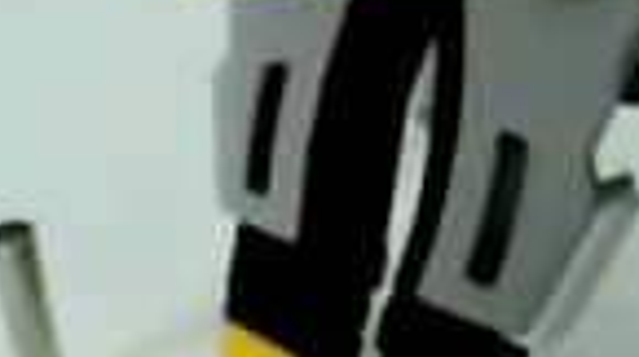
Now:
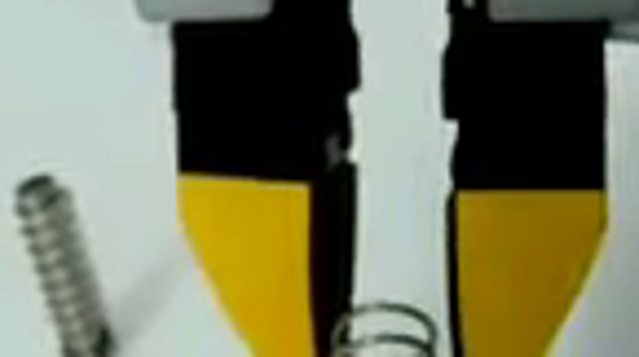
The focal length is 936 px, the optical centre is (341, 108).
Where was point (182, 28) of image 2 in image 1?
moved
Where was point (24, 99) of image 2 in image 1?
hidden
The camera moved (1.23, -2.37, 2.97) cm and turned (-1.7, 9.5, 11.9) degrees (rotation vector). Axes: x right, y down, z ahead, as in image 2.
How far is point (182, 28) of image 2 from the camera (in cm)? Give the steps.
In image 1: it moved, so can't triangulate
Depth ~ 12.8 cm
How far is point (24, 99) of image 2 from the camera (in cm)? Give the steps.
In image 1: hidden, so can't triangulate
Depth ~ 39.5 cm
